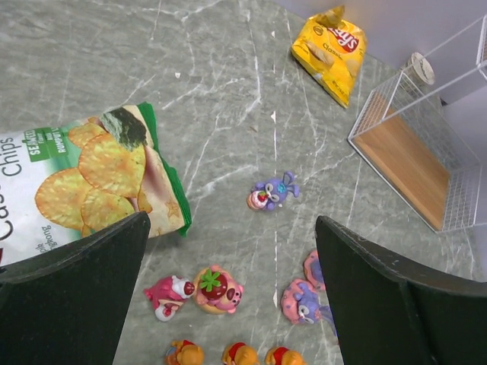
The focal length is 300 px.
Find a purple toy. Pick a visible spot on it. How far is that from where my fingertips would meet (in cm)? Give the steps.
Where the fingertips would meet: pixel (230, 219), depth ~ 14.9 cm
Purple toy: pixel (268, 194), depth ~ 42.5 cm
Ahead = object depth - fingertip depth = 42.5 - 14.9 = 27.6 cm
Right of the fingertips ~ 4.3 cm
Down from the fingertips ~ -0.4 cm
Straight-line distance = sqrt(ahead**2 + right**2 + down**2) = sqrt(27.6**2 + 4.3**2 + (-0.4)**2) = 27.9 cm
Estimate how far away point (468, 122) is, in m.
0.841
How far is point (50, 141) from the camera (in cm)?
26.8
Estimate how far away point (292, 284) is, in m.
0.423
